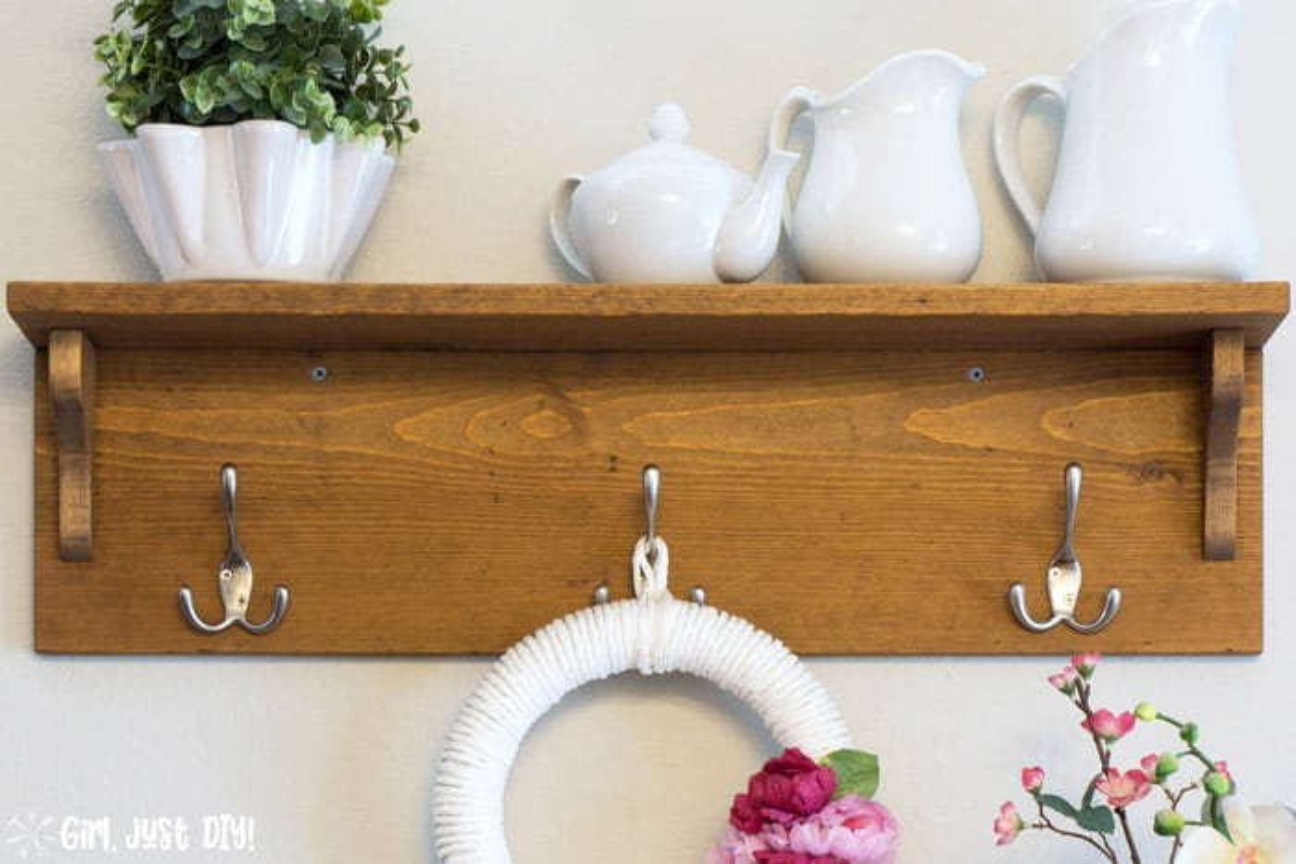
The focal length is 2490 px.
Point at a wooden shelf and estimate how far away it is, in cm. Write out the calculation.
Pixel: (619, 383)
Opposite edges: (36, 457), (1258, 457)
Apparent span = 1258 - 36 = 1222 px
Real span: about 77.5 cm
Depth = focal length * real span / apparent span = 2490 * 77.5 / 1222 = 157.9 cm
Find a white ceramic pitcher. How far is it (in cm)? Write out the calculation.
Pixel: (885, 176)
Opposite edges: (872, 280), (902, 54)
Apparent span = sqrt((902 - 872)^2 + (280 - 54)^2) = 228 px
Real span: about 13.8 cm
Depth = focal length * real span / apparent span = 2490 * 13.8 / 228 = 150.7 cm
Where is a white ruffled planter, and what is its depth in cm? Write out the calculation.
Pixel: (245, 198)
Opposite edges: (115, 191), (374, 206)
Apparent span = sqrt((374 - 115)^2 + (206 - 191)^2) = 259 px
Real span: about 15.5 cm
Depth = focal length * real span / apparent span = 2490 * 15.5 / 259 = 149.0 cm
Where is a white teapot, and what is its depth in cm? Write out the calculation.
Pixel: (671, 213)
Opposite edges: (550, 222), (782, 204)
Apparent span = sqrt((782 - 550)^2 + (222 - 204)^2) = 233 px
Real span: about 13.9 cm
Depth = focal length * real span / apparent span = 2490 * 13.9 / 233 = 148.5 cm
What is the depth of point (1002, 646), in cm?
157.4
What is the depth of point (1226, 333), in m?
1.490
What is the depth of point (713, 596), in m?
1.579
